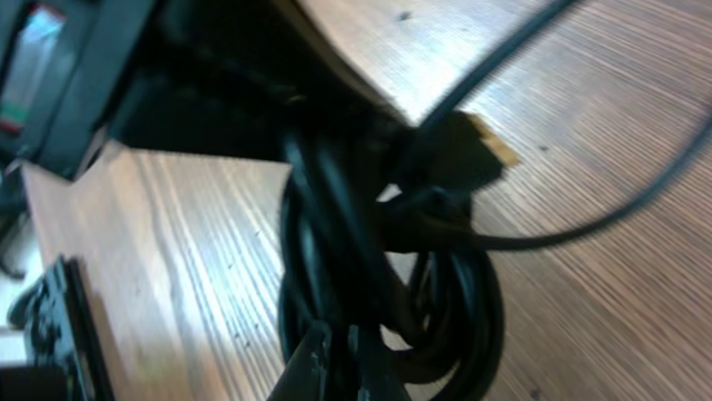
Q1. i need the depth for the spot at pixel (281, 73)
Give it in centimetres.
A1. 9.8 cm

Q2. How far is the spot at pixel (260, 127) from where the picture was taken? Give it in centimetres.
A2. 10.7 cm

Q3. Guess how far the spot at pixel (235, 305) is from the lens. Give it in centimetres.
A3. 33.1 cm

Q4. what depth is the spot at pixel (619, 122) at
Give it in centimetres.
A4. 23.9 cm

Q5. In terms of depth, which comes first from the camera: the spot at pixel (132, 342) or the spot at pixel (111, 120)?
A5. The spot at pixel (111, 120)

Q6. Please estimate how far the spot at pixel (619, 122) lies from the spot at pixel (235, 305). Give it in centimetres.
A6. 29.1 cm

